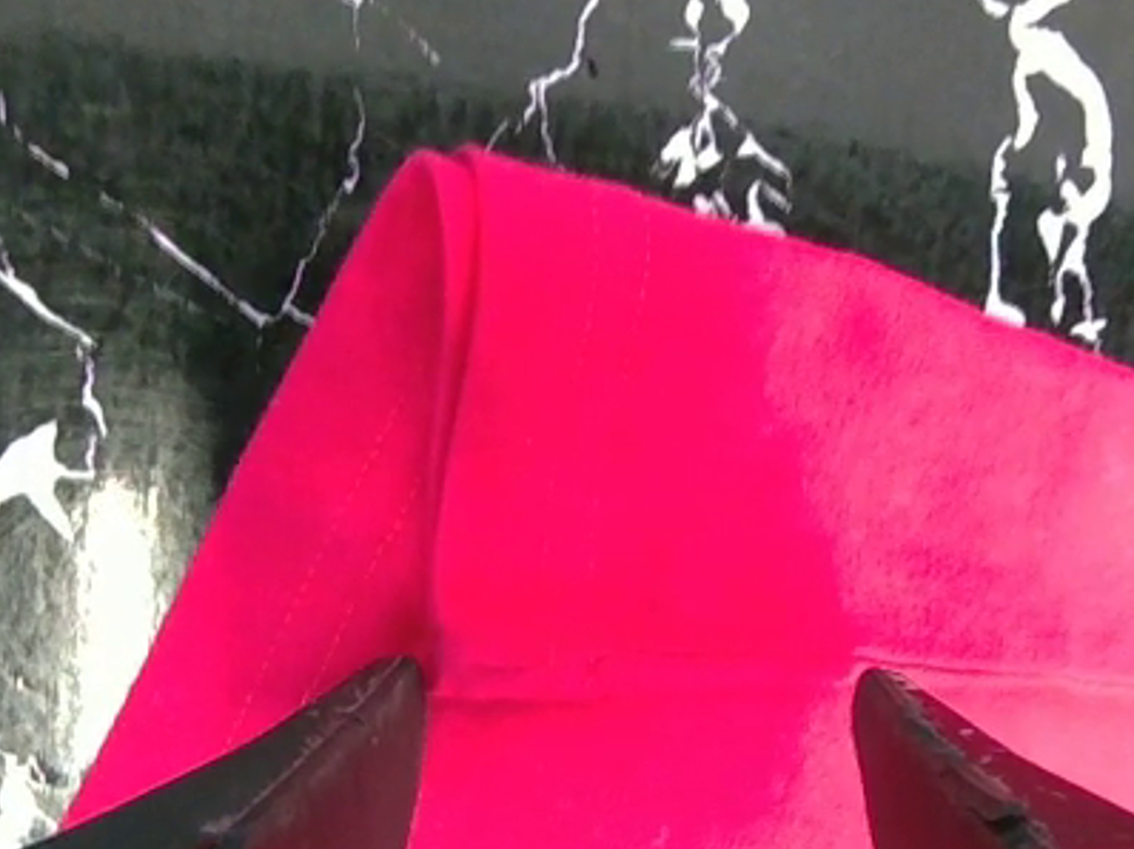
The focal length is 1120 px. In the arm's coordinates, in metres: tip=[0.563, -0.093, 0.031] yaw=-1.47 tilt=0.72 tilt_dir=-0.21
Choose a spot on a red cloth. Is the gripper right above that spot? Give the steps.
Red cloth: at (628, 460)
Where the gripper would land: (629, 675)
Offset right in the picture ≈ -0.002 m
Offset up in the picture ≈ 0.030 m
Picture right, in the arm's axes = (cos(yaw), sin(yaw)) = (cos(-1.47), sin(-1.47)) = (0.101, -0.995)
Picture up, in the arm's axes = (-sin(yaw), cos(yaw)) = (0.995, 0.101)
Move = offset right × picture right + offset up × picture up = -0.002 × (0.101, -0.995) + 0.030 × (0.995, 0.101) = (0.030, 0.005) m
New position = tip + move = (0.563, -0.093) + (0.030, 0.005) = (0.593, -0.088) m
Length of the move = √(0.030² + 0.005²) = 0.030 m
Lined up (within 0.02 m)? 0.030 ≥ 0.02, so no
